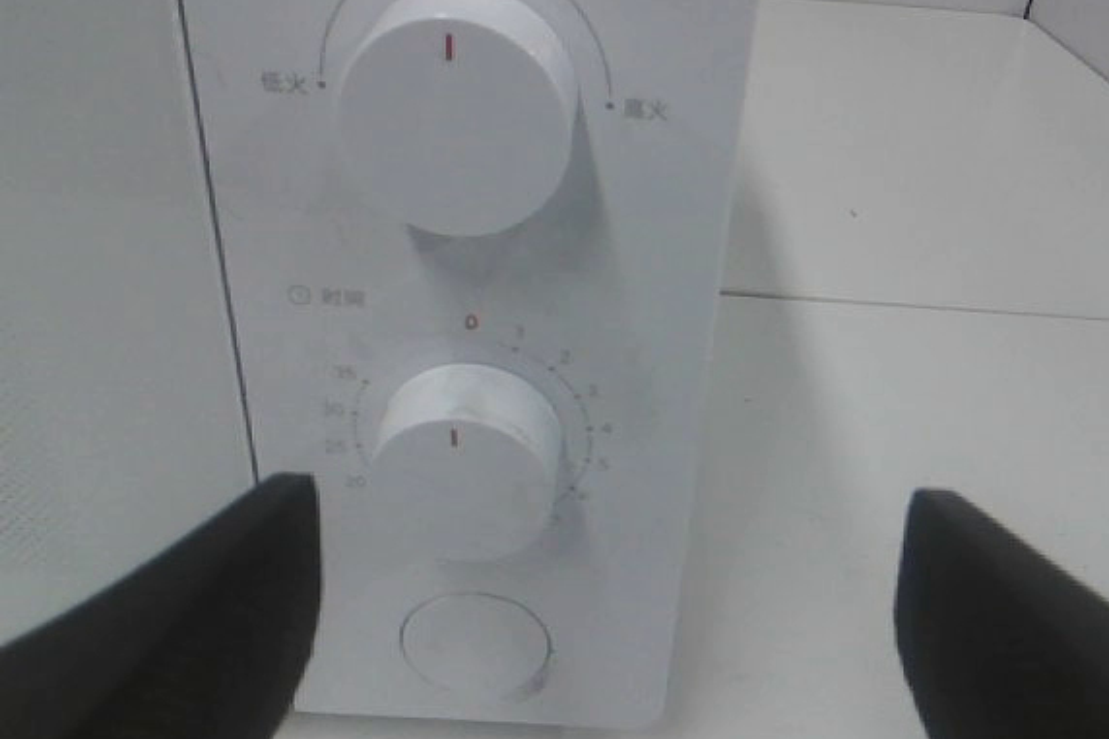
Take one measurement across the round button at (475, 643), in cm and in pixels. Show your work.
Physical size ≈ 3.6 cm
Opposite edges: (402, 630), (549, 657)
Apparent size = √((549 - 402)² + (657 - 630)²) = 149 px
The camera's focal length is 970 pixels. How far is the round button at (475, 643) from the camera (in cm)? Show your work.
Distance from the camera = focal length · physical size / apparent size = 970 · 3.6 / 149 = 23.4 cm
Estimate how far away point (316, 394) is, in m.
0.20
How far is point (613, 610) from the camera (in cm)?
22.8
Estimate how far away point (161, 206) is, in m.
0.18
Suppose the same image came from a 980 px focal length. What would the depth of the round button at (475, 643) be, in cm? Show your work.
Distance from the camera = focal length · physical size / apparent size = 980 · 3.6 / 149 = 23.7 cm
